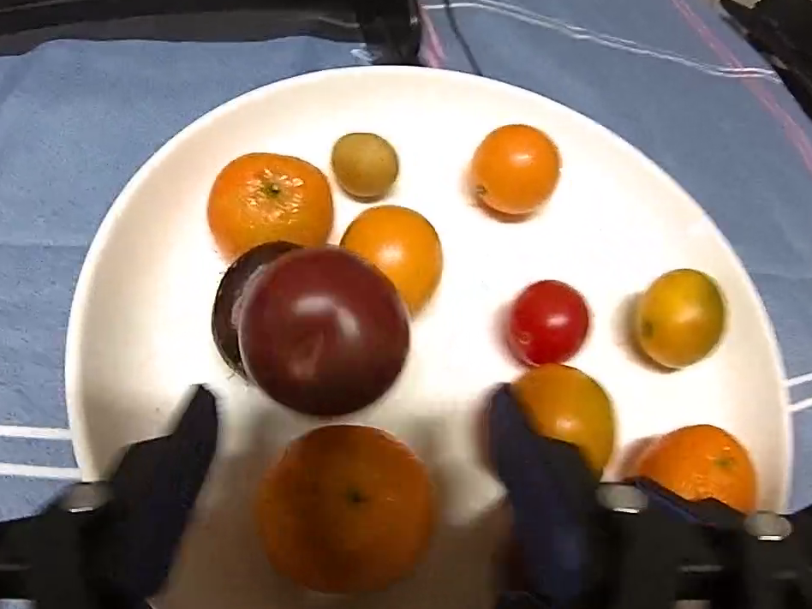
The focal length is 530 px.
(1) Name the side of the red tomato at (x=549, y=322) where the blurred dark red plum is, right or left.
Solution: Left.
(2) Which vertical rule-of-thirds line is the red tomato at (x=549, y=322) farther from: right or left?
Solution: Left.
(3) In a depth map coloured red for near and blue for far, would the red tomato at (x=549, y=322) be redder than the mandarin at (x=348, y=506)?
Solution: No.
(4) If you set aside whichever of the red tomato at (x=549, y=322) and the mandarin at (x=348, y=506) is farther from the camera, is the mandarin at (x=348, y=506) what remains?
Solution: Yes.
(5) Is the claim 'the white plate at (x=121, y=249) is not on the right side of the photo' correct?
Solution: Yes.
